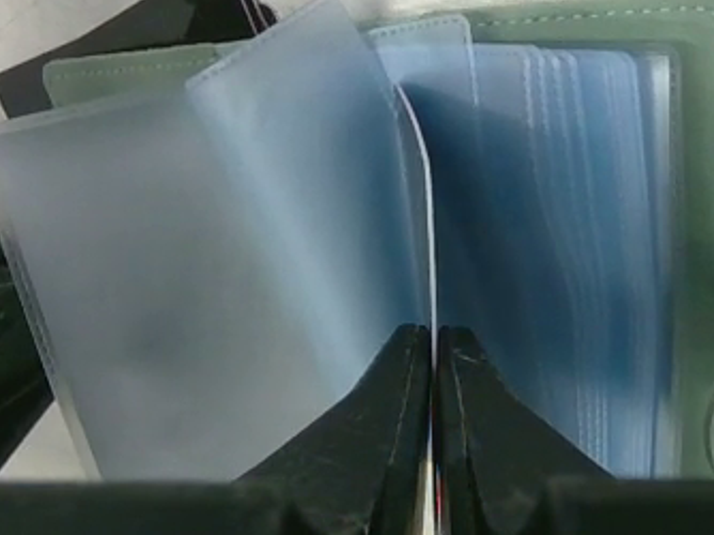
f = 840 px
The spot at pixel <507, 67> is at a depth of 14.4 cm.
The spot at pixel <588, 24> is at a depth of 14.0 cm.
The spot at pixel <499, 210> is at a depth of 15.4 cm.
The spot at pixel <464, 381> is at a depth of 11.1 cm.
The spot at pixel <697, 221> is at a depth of 14.1 cm.
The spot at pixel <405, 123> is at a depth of 16.1 cm.
